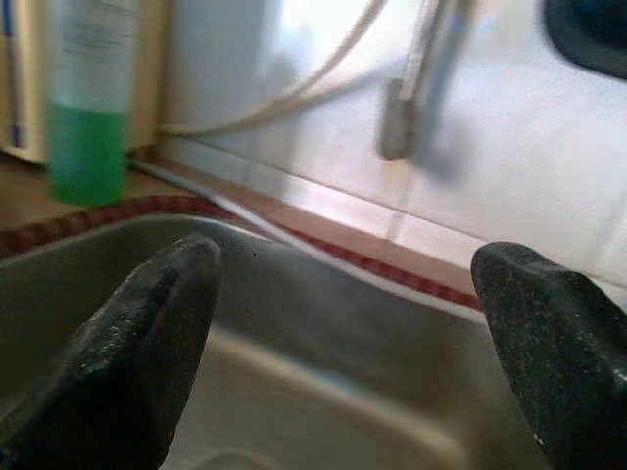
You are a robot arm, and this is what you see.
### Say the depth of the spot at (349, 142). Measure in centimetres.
42.9 centimetres.

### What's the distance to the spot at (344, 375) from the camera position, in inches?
15.8 inches or so.

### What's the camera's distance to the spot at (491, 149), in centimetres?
Roughly 38.7 centimetres from the viewpoint.

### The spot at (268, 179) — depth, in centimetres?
The depth is 47.0 centimetres.

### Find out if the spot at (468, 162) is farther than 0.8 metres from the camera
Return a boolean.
False

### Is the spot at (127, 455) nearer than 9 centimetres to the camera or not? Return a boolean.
True

